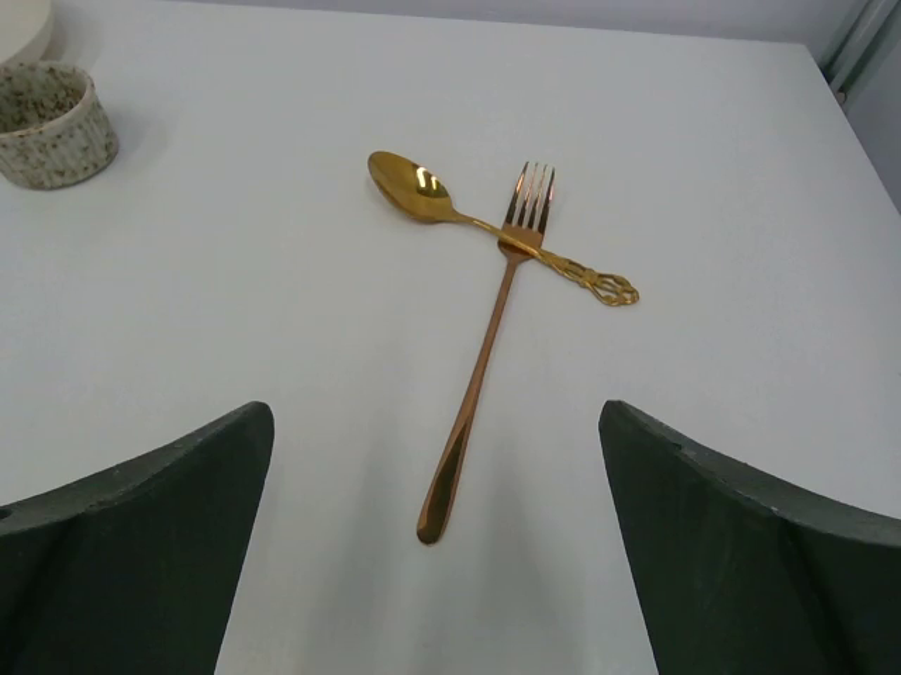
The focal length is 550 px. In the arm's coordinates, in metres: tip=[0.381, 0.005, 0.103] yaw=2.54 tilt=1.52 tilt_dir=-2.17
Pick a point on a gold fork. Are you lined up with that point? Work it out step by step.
Gold fork: pixel (486, 352)
Where the gripper would land if it went straight down: (433, 524)
Error right in the image ~ 0.023 m
Error up in the image ~ 0.081 m
Image right, in the arm's axes = (cos(yaw), sin(yaw)) = (cos(2.54), sin(2.54)) = (-0.824, 0.566)
Image up, in the arm's axes = (-sin(yaw), cos(yaw)) = (-0.566, -0.824)
Move = error right * image right + error up * image up = 0.023 * (-0.824, 0.566) + 0.081 * (-0.566, -0.824) = (-0.065, -0.054) m
New position = tip + move = (0.381, 0.005) + (-0.065, -0.054) = (0.316, -0.049) m
Distance to move = sqrt((-0.065)**2 + (-0.054)**2) = 0.085 m
Lined up (within 0.02 m)? 0.085 >= 0.02, so no
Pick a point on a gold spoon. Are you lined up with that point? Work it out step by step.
Gold spoon: pixel (408, 186)
Where the gripper would land if it went straight down: (433, 524)
Error right in the image ~ -0.017 m
Error up in the image ~ 0.174 m
Image right, in the arm's axes = (cos(yaw), sin(yaw)) = (cos(2.54), sin(2.54)) = (-0.824, 0.566)
Image up, in the arm's axes = (-sin(yaw), cos(yaw)) = (-0.566, -0.824)
Move = error right * image right + error up * image up = -0.017 * (-0.824, 0.566) + 0.174 * (-0.566, -0.824) = (-0.084, -0.153) m
New position = tip + move = (0.381, 0.005) + (-0.084, -0.153) = (0.297, -0.148) m
Distance to move = sqrt((-0.084)**2 + (-0.153)**2) = 0.175 m
Lined up (within 0.02 m)? 0.175 >= 0.02, so no
